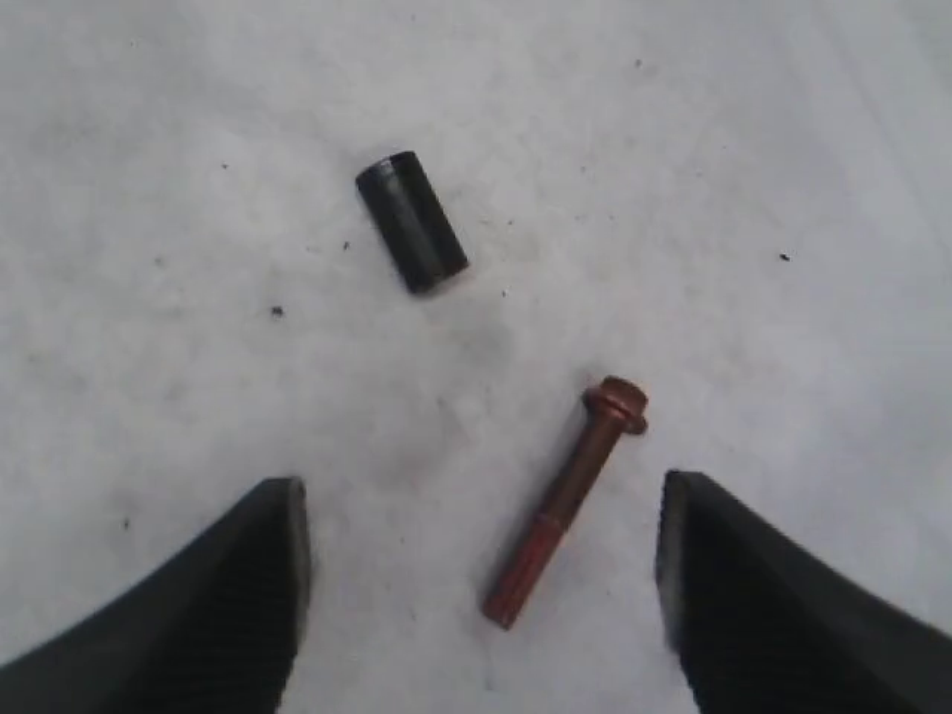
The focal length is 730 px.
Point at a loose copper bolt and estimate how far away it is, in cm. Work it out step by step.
Pixel: (568, 499)
Edge pixels: (482, 605), (633, 384)
Span in the image = sqrt((633 - 482)^2 + (605 - 384)^2) = 268 px
Real span: about 7.3 cm
Distance from the camera = focal length * real span / span in the image = 730 * 7.3 / 268 = 19.9 cm
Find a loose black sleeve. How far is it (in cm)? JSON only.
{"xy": [412, 222], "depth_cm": 18.9}
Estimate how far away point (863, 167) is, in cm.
29.6
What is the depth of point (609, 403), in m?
0.209
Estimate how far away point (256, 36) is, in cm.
18.9
